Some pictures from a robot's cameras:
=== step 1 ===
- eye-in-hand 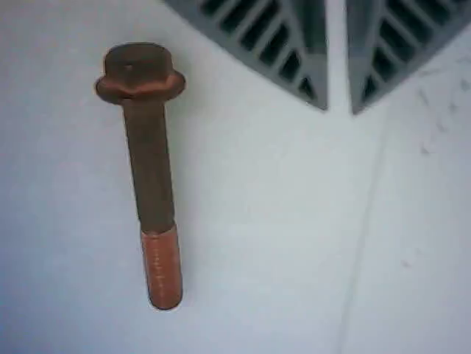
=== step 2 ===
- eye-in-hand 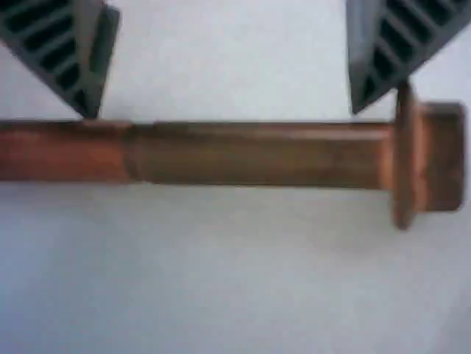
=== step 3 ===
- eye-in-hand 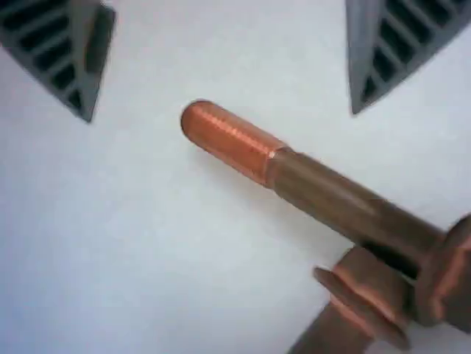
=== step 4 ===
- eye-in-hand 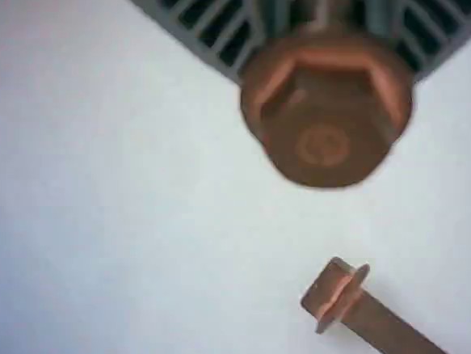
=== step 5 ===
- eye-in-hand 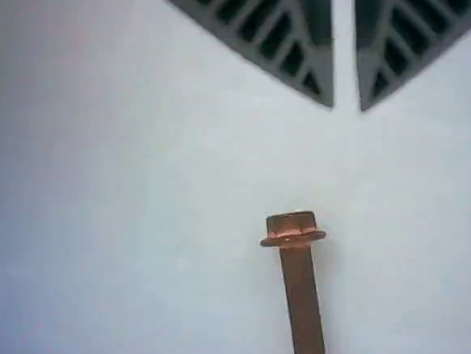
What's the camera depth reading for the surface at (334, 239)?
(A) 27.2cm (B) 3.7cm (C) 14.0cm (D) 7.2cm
(A) 27.2cm
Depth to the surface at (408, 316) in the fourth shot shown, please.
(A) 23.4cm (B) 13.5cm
(A) 23.4cm
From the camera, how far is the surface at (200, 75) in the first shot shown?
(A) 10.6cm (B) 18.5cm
(B) 18.5cm
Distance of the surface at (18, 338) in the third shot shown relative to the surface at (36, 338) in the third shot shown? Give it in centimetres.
1.7cm
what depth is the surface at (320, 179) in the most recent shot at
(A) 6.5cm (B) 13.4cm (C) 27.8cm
(C) 27.8cm
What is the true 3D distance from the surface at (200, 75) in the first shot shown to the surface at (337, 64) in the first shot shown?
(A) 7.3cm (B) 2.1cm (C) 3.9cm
(A) 7.3cm
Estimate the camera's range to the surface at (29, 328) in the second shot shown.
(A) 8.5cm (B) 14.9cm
(B) 14.9cm
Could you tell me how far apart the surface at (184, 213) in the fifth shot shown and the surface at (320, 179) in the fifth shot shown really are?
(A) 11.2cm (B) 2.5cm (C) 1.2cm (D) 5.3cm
(A) 11.2cm
